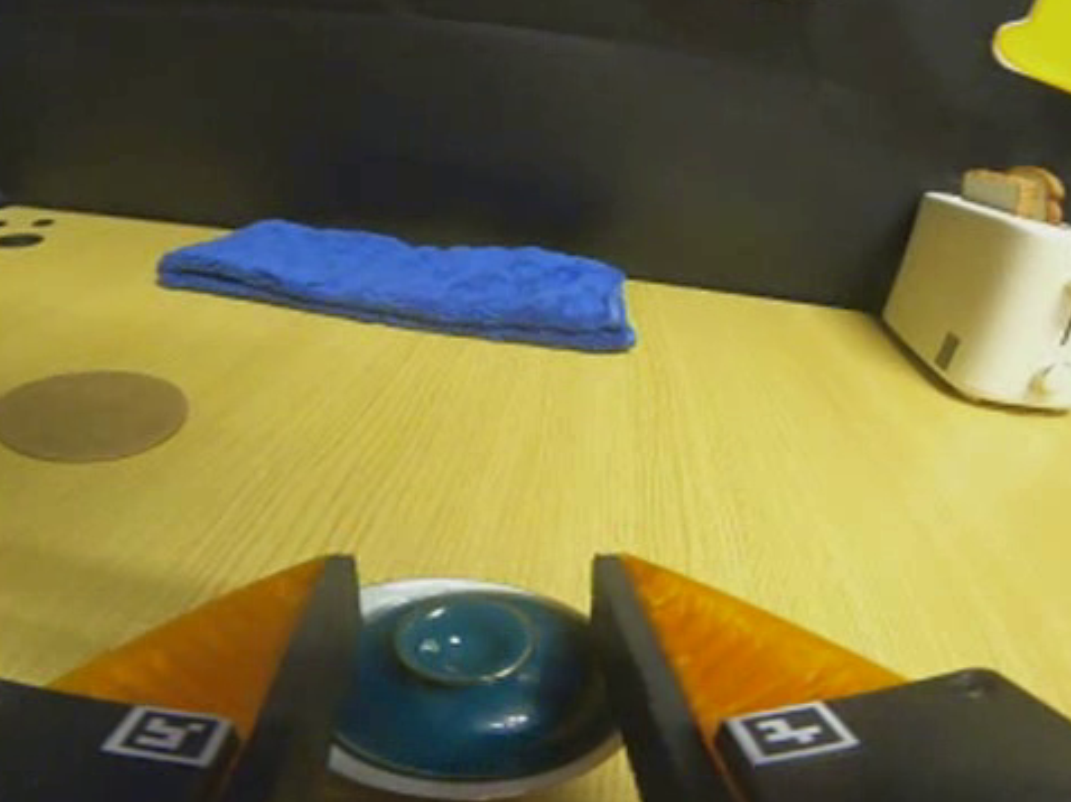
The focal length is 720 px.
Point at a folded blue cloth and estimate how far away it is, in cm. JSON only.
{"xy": [402, 283], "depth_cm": 54.8}
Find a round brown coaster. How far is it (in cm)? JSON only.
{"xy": [88, 411], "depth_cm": 33.3}
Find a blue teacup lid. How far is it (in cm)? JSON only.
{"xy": [469, 670], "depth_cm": 12.2}
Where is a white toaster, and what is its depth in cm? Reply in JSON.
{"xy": [1013, 299], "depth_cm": 42.8}
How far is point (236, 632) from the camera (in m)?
0.109
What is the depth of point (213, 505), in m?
0.275
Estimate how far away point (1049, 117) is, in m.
0.503
